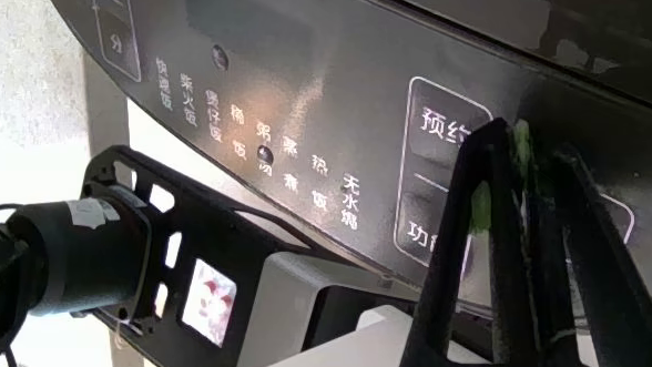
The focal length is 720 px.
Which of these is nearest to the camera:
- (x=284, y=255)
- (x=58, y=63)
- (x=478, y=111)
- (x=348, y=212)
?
(x=478, y=111)

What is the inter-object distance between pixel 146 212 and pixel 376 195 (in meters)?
0.463

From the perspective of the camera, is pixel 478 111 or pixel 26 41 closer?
pixel 478 111

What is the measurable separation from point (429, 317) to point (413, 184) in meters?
0.060

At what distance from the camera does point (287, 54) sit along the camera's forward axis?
0.166 meters

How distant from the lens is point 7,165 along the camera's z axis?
0.831 meters

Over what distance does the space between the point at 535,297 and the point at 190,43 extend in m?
0.127

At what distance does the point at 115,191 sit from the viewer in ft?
2.028

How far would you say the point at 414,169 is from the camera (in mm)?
152

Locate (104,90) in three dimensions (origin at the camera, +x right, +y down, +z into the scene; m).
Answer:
(-0.183, -0.080, 0.649)

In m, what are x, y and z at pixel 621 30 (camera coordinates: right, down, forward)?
(0.046, -0.024, 0.105)

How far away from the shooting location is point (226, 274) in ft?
1.836

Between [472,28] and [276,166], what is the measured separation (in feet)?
0.262

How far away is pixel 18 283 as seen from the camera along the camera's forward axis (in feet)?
1.768

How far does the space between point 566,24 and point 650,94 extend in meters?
0.018

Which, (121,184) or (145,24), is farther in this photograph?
(121,184)

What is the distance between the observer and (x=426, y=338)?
3.72 inches

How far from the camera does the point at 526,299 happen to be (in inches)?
3.73

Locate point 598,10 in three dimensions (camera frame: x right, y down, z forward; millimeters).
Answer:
(43, -27, 106)

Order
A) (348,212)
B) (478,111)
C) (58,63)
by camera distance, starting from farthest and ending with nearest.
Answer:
(58,63) → (348,212) → (478,111)

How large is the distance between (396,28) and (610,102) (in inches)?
1.79

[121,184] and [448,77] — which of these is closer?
[448,77]

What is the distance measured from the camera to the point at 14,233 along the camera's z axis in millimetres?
565
